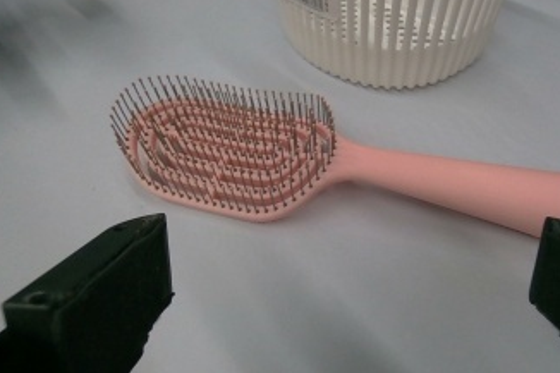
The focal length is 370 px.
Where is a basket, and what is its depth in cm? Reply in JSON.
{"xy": [394, 35], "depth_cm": 20.1}
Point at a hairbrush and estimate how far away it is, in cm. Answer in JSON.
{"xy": [232, 150], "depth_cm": 20.2}
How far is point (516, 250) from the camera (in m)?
0.170
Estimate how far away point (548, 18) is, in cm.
26.9
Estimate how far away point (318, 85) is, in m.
0.246
